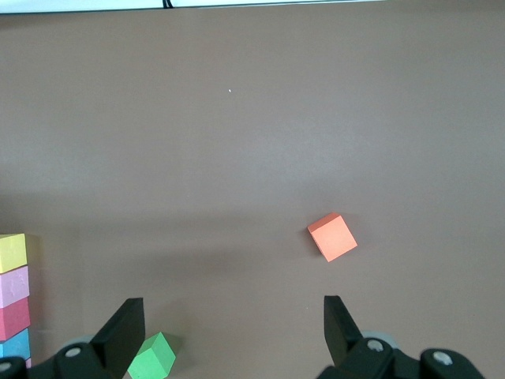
Checking: how far is the green cube at pixel (151, 357) from my camera right now (centimetres)? No need to be exact.
Answer: 55 centimetres
Hey, how wide's the orange cube at pixel (333, 235) (centimetres)? No need to be exact.
Answer: 6 centimetres
